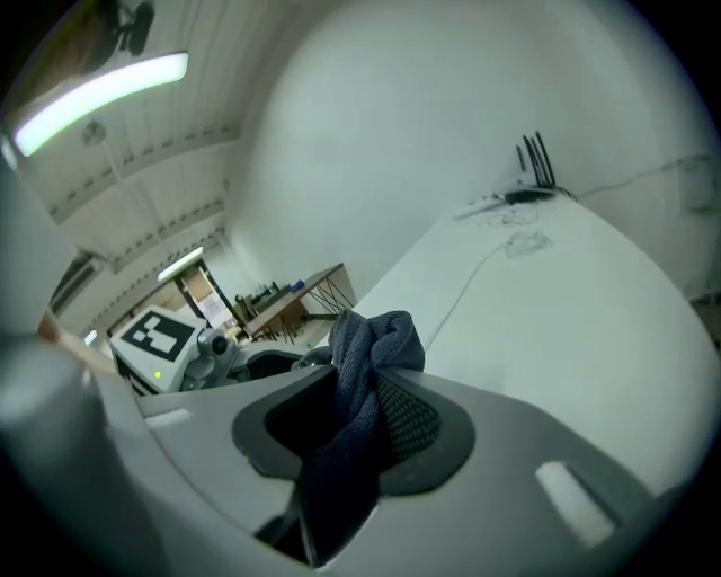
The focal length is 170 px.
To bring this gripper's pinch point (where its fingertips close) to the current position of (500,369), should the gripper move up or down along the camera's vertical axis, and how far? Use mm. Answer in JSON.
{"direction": "down", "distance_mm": 33}

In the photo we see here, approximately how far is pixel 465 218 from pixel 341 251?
103.6 cm

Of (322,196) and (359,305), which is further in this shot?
(322,196)

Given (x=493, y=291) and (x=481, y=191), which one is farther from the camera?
(x=481, y=191)

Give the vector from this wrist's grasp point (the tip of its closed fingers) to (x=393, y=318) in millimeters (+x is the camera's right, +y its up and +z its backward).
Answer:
(31, 29, -6)

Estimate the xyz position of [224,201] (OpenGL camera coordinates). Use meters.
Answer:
(-2.478, 1.528, -2.499)

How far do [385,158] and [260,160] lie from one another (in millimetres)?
1438

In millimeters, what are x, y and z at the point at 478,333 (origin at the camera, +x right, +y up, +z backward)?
(153, -63, -187)

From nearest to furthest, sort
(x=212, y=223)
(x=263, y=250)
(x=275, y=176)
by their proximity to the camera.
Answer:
1. (x=275, y=176)
2. (x=263, y=250)
3. (x=212, y=223)

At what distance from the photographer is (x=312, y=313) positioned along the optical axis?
2636 mm

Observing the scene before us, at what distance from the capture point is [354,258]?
1443 mm

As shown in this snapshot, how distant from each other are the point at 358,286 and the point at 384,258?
45.0 centimetres

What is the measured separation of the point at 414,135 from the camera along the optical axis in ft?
2.300

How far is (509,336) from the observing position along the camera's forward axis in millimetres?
153

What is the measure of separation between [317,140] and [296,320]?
2485 mm

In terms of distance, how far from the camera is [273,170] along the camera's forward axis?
1410 millimetres

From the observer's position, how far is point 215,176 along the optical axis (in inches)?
75.27

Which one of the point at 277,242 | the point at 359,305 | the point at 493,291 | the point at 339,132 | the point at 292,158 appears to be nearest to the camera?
the point at 493,291

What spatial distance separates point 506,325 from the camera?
0.168m

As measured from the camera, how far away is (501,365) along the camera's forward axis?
133 mm

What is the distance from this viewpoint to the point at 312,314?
8.703 ft

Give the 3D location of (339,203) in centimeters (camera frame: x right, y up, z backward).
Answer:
(-14.1, 60.5, -121.4)

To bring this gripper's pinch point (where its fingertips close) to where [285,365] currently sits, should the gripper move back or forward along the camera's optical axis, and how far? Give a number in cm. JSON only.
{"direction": "forward", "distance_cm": 5.6}

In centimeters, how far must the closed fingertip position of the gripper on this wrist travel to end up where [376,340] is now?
2.4

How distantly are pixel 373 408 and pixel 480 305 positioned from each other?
0.733 ft

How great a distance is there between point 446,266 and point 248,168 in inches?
93.73

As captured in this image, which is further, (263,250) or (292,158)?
(263,250)
